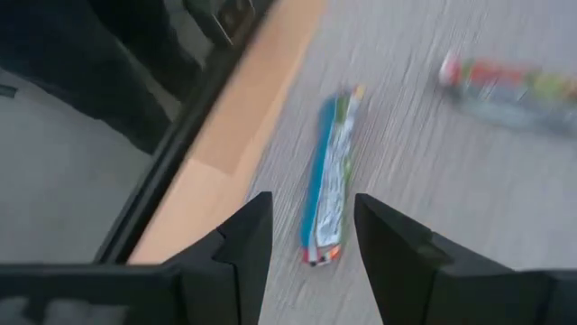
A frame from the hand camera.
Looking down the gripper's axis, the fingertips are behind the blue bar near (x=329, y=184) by 9.7 centimeters.
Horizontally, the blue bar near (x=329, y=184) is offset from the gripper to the right.
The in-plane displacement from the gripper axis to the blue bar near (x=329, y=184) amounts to 1.9 centimeters to the right and 3.5 centimeters down.
